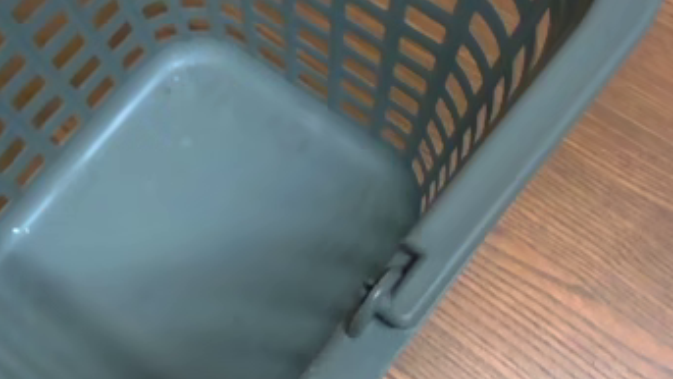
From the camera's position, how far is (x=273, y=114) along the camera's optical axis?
1.492 ft

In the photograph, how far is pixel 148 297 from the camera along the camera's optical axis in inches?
16.27

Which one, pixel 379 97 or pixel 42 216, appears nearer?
pixel 379 97

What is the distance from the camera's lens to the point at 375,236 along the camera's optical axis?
422mm

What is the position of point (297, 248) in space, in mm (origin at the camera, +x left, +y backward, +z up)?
(27, -422, -40)

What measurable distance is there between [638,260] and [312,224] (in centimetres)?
22.4

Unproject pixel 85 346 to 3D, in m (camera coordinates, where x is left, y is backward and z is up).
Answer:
(0.166, -0.402, -0.103)

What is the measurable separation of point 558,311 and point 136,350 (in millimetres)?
283

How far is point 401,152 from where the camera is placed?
422 mm

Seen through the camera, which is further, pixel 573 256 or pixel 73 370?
pixel 573 256

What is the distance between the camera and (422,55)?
0.340 meters

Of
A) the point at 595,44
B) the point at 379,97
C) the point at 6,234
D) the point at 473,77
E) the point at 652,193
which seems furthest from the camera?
the point at 652,193

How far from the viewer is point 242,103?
45.8 cm

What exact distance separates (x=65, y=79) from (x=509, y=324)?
0.331 m

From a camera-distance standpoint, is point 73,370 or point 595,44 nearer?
point 595,44

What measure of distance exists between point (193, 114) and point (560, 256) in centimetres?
27.5

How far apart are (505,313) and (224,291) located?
0.190 meters

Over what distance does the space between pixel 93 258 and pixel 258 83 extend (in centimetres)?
16.8

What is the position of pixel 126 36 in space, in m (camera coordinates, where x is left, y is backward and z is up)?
(0.139, -0.423, 0.100)

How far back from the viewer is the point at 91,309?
0.411 metres

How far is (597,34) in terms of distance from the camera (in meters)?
0.182

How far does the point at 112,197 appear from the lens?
0.436m

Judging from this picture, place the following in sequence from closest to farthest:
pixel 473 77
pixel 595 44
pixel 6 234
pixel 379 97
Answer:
1. pixel 595 44
2. pixel 473 77
3. pixel 379 97
4. pixel 6 234
